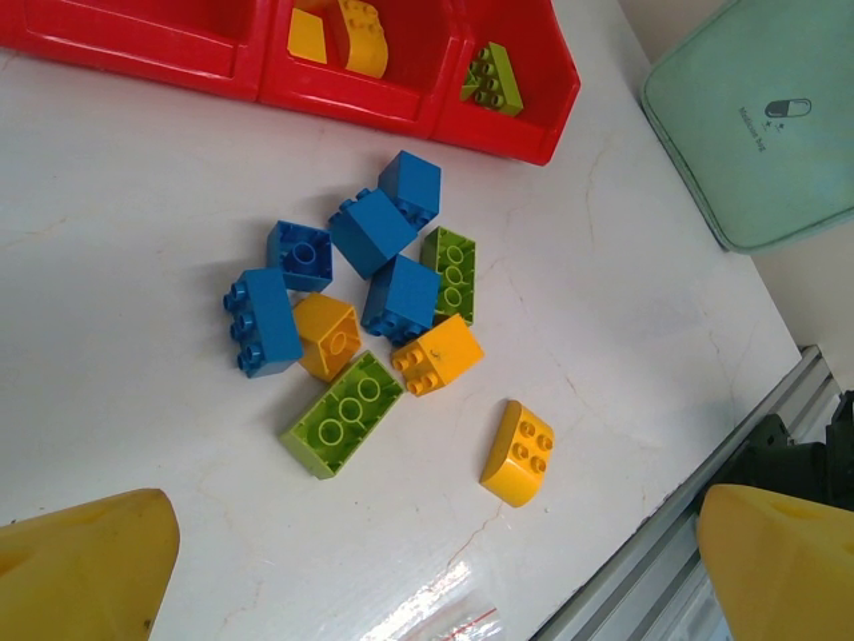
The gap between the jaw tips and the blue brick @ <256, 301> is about 18.6 centimetres.
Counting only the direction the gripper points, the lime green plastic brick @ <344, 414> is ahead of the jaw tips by 16.3 centimetres.
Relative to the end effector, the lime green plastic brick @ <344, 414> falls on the left.
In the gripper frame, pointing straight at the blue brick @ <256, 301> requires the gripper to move down.
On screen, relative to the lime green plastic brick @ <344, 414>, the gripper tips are lower.
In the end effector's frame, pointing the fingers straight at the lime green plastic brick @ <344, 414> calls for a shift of 4.7 centimetres left and 9.6 centimetres down.
